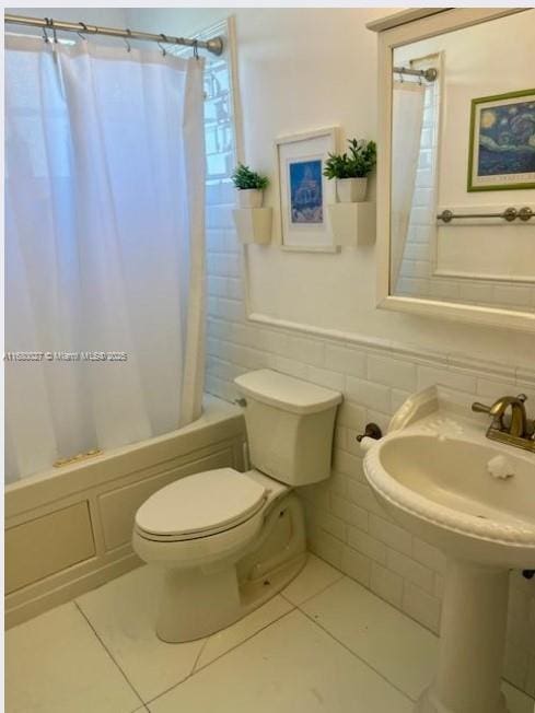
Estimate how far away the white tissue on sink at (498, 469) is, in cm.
127.5
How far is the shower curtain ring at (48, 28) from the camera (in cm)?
164.1
